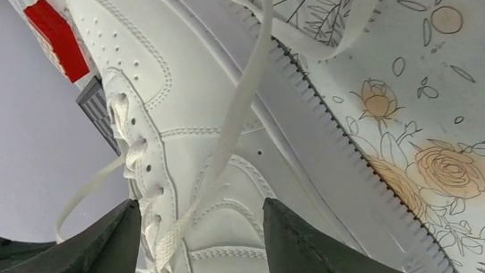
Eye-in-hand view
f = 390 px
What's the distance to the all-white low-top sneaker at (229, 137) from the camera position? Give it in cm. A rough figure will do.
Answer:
Approx. 17 cm
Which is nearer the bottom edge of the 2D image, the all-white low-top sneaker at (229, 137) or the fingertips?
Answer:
The fingertips
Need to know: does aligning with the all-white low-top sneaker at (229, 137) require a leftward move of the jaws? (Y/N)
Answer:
N
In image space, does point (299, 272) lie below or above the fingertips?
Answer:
Below
